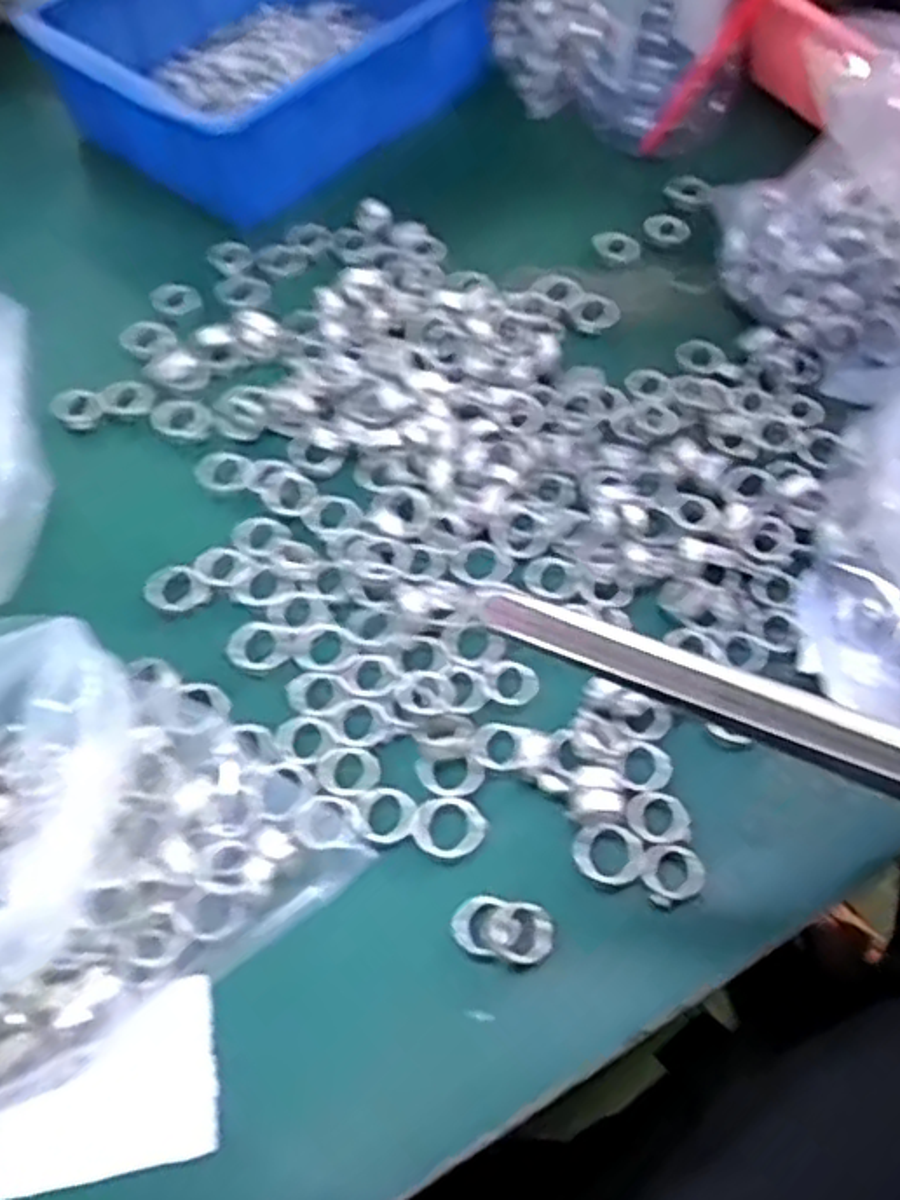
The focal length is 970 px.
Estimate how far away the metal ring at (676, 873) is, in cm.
36.7
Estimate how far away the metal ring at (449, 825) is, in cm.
37.4
